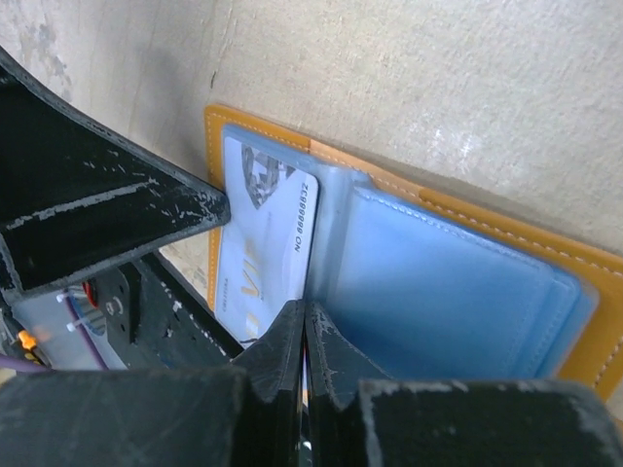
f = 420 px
Q: At what distance from the camera does point 108,160 appear?
(1) 24.0 centimetres
(2) 14.4 centimetres
A: (2)
Q: Is it more than 6.1 centimetres from the camera to point 20,152?
(1) Yes
(2) No
A: (1)
Q: What distance is point 337,100 from the camera at?
(1) 28.5 centimetres
(2) 13.1 centimetres
A: (2)
Q: need distance point 374,245 to point 184,125
(1) 7.3 centimetres
(2) 4.8 centimetres
(3) 3.2 centimetres
(4) 11.2 centimetres
A: (4)
Q: What's the depth to point 374,245?
(1) 13.1 centimetres
(2) 27.3 centimetres
(3) 6.3 centimetres
(4) 56.8 centimetres
A: (1)
Q: I'd like the distance from the camera to point 61,108.
(1) 7.5 centimetres
(2) 13.0 centimetres
(3) 4.3 centimetres
(4) 22.5 centimetres
A: (2)
